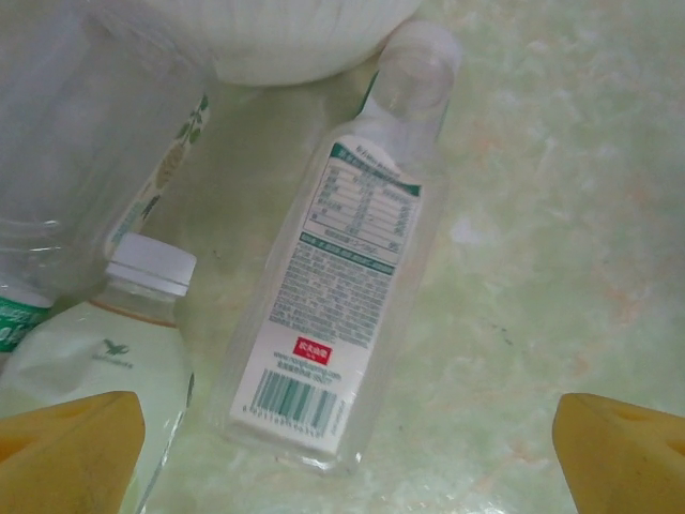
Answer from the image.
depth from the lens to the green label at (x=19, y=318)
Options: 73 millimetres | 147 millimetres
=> 147 millimetres
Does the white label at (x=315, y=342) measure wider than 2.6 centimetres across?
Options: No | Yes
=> Yes
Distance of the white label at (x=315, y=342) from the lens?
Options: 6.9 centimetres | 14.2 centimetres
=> 14.2 centimetres
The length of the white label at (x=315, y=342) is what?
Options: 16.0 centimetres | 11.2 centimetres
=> 11.2 centimetres
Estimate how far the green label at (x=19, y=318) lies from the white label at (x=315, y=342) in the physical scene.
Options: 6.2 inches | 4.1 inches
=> 4.1 inches
